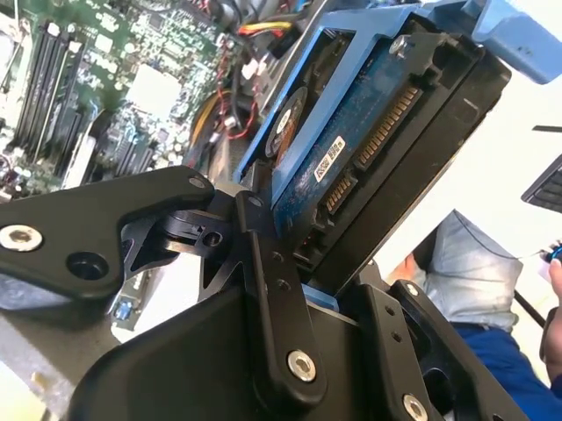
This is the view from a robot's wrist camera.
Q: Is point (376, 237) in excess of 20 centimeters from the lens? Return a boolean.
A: False
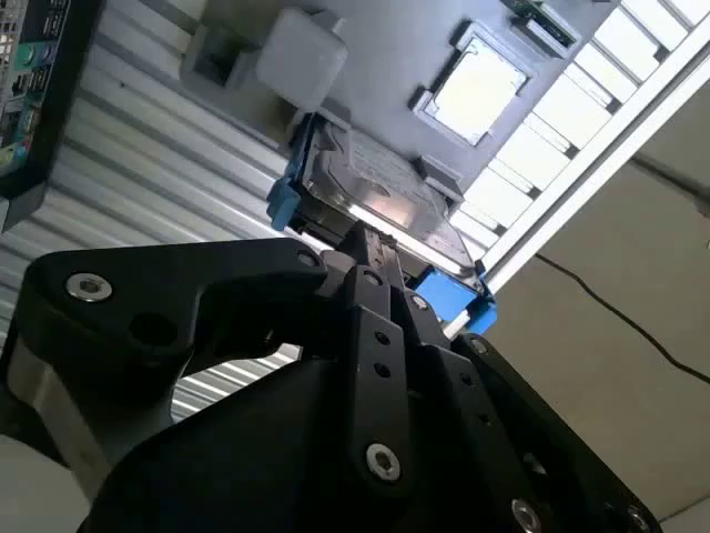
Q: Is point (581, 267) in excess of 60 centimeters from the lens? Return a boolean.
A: True
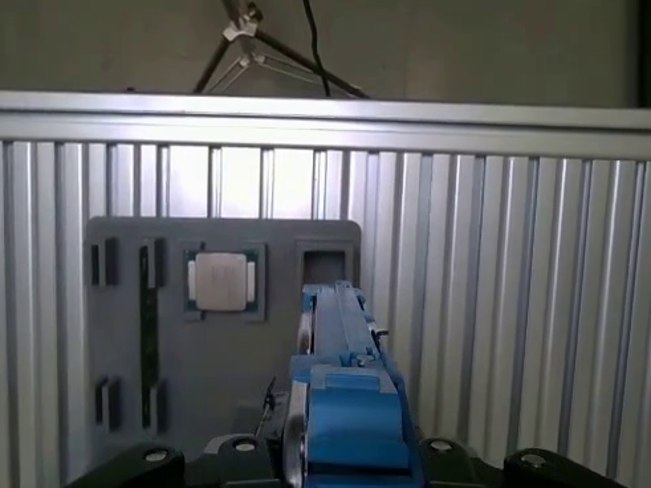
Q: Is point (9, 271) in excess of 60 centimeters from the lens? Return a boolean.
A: False
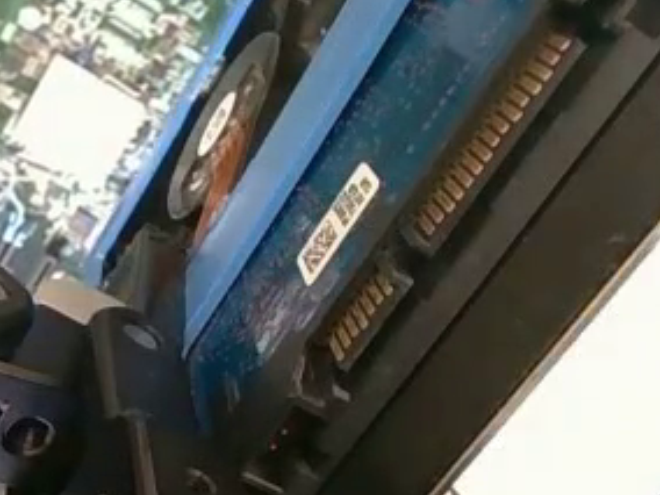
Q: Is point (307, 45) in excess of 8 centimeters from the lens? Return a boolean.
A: True
